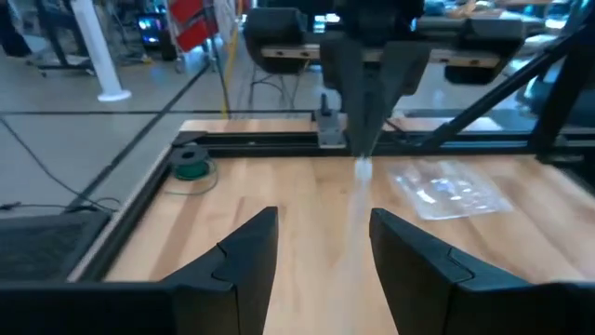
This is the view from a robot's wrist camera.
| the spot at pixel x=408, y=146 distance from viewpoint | 23 inches. |
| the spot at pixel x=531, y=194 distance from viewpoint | 20 inches. |
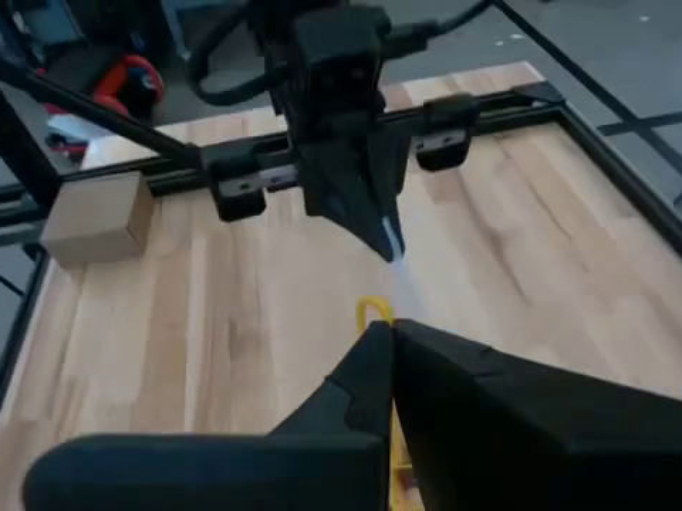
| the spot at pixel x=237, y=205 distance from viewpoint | 12 inches. |
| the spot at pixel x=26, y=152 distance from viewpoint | 22 inches. |
